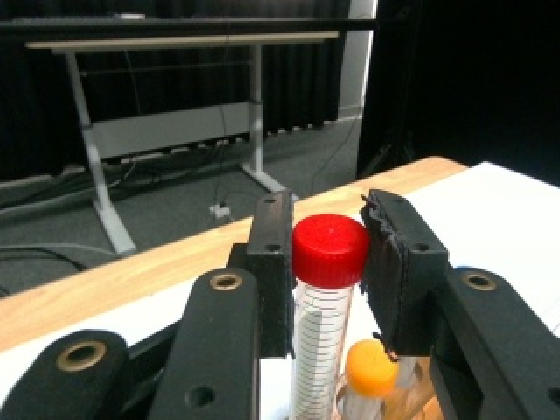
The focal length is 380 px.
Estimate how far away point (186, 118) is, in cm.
169.2
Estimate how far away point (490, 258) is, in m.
0.43
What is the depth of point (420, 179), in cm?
64.5
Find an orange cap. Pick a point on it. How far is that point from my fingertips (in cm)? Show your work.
Where the fingertips would meet: at (326, 235), depth ≈ 11.4 cm
Orange cap: at (371, 371), depth ≈ 14.9 cm
Forward = object depth - fingertip depth = 14.9 - 11.4 = 3.5 cm
Right of the fingertips ≈ 2.1 cm
Down from the fingertips ≈ 5.6 cm
Distance = √(forward² + right² + down²) = √(3.5² + 2.1² + 5.6²) = 6.9 cm
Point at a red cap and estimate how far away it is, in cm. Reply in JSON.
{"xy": [328, 235], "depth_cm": 9.3}
